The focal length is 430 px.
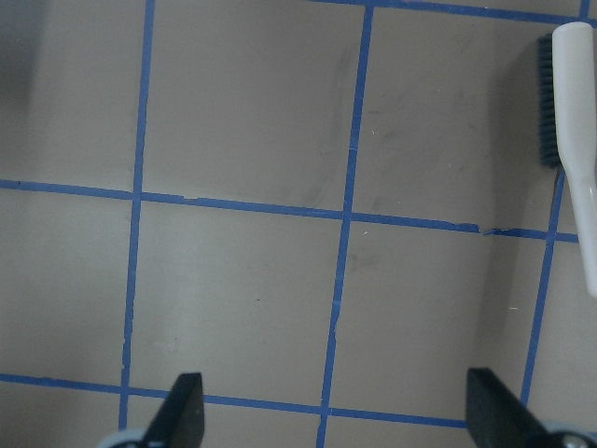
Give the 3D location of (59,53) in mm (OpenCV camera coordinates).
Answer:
(-277, -190, 486)

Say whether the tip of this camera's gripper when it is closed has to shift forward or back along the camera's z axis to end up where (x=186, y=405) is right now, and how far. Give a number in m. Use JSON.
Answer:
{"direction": "back", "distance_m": 0.036}

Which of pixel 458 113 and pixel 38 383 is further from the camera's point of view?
pixel 38 383

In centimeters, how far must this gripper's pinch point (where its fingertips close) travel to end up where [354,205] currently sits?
35.3

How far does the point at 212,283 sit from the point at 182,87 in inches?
9.01

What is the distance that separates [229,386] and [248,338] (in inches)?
2.61

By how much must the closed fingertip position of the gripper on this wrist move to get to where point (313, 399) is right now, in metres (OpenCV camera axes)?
(0.001, 0.157, 0.367)

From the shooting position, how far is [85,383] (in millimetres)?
529

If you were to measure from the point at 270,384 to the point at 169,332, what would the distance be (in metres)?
0.138

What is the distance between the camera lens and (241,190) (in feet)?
1.643

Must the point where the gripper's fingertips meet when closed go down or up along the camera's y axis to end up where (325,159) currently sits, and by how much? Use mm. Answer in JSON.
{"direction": "up", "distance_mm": 131}

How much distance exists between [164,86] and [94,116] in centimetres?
8.8

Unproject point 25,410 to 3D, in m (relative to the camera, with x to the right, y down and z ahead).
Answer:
(-0.348, 0.236, 0.535)

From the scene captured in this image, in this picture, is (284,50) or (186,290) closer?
(284,50)

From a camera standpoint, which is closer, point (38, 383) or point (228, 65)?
point (228, 65)

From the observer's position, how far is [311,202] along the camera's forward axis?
501mm

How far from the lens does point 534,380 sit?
520 mm

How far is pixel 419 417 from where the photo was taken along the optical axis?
52.7cm

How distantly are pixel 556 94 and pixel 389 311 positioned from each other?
0.963 feet

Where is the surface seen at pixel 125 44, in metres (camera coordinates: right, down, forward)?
(-0.201, -0.199, 0.484)

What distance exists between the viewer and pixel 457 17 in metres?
0.476

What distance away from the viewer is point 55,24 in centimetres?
48.3

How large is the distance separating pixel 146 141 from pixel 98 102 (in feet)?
0.230

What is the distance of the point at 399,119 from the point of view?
0.490m

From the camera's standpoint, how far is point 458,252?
1.658ft
